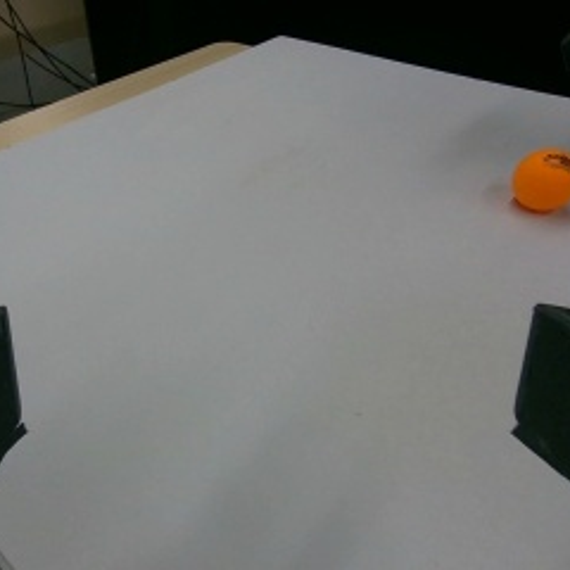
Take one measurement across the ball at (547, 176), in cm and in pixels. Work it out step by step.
Physical span: about 4.3 cm
Edges: (547, 148), (547, 212)
Apparent span = 212 - 148 = 64 px
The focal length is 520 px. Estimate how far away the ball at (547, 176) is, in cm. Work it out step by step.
Distance = focal length * physical span / apparent span = 520 * 4.3 / 64 = 34.9 cm
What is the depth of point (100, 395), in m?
0.244
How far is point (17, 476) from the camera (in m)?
0.212
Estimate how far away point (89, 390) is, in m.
0.246
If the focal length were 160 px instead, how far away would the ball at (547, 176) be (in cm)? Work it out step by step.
Distance = focal length * physical span / apparent span = 160 * 4.3 / 64 = 10.8 cm
